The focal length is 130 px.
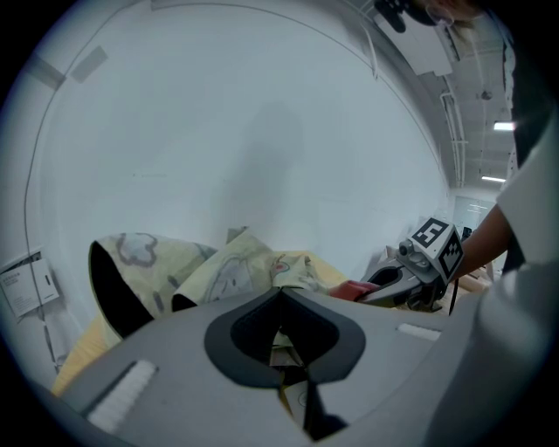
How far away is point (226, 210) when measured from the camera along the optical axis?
0.438 meters

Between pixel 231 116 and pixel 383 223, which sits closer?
pixel 231 116

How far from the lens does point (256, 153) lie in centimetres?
43.0

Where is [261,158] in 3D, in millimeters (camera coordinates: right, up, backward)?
(-64, 228, -439)

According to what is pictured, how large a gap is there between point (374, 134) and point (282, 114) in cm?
58.9

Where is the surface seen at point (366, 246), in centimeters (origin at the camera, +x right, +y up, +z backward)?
(55.4, -15.6, -74.5)

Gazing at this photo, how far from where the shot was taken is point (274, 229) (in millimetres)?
512

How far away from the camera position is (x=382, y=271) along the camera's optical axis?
0.642 feet

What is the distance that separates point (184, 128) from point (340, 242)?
824 millimetres

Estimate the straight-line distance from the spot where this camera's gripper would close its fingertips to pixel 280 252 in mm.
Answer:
427

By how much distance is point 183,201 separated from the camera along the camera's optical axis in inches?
15.00

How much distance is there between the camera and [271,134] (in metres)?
0.431

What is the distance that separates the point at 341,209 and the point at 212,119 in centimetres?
65.7

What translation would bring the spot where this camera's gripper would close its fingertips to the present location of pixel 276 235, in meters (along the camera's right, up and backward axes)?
(-0.021, 0.001, -0.410)

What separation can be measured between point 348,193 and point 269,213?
411 mm

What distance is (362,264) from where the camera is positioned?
773 millimetres

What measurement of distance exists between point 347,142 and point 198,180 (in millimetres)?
664

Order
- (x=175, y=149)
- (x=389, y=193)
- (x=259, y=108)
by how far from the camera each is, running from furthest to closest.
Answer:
(x=389, y=193)
(x=259, y=108)
(x=175, y=149)

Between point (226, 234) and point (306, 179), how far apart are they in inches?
14.69

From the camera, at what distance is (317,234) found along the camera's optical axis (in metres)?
0.586

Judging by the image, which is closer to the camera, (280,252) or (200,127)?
(200,127)

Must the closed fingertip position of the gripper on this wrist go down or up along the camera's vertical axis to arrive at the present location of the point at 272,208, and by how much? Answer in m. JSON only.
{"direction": "up", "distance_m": 0.106}

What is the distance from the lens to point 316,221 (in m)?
0.568

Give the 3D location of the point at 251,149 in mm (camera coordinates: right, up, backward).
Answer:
(-97, 255, -423)

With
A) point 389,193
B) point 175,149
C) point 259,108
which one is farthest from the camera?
point 389,193

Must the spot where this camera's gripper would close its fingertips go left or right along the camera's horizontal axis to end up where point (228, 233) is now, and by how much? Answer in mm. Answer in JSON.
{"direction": "left", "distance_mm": 192}

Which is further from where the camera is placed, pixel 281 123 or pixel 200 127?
pixel 281 123
